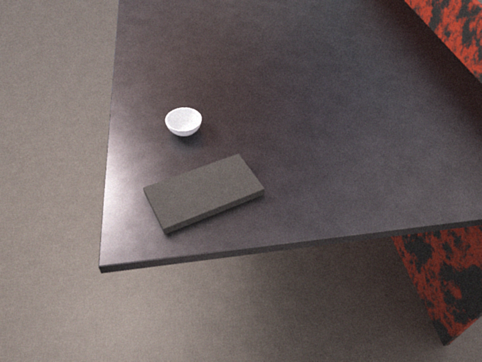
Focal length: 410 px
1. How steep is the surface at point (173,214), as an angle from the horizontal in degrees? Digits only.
0
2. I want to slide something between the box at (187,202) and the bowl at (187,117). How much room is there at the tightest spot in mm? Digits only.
116
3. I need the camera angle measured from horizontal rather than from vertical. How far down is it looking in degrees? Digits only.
48
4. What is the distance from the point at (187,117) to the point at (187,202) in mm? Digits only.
300
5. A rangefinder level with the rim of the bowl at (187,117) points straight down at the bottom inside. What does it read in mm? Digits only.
33
